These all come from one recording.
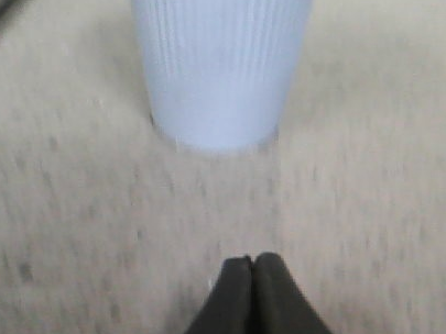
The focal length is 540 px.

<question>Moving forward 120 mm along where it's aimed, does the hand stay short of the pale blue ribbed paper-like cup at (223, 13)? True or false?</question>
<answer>False</answer>
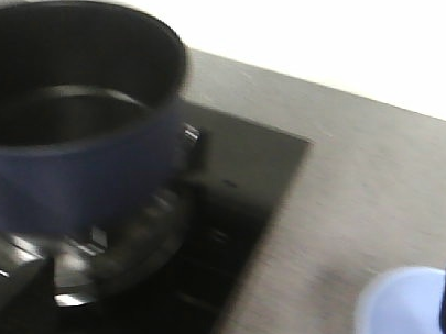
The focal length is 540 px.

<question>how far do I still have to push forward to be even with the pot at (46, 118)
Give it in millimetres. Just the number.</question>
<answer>287</answer>
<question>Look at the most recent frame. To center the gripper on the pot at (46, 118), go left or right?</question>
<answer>left</answer>
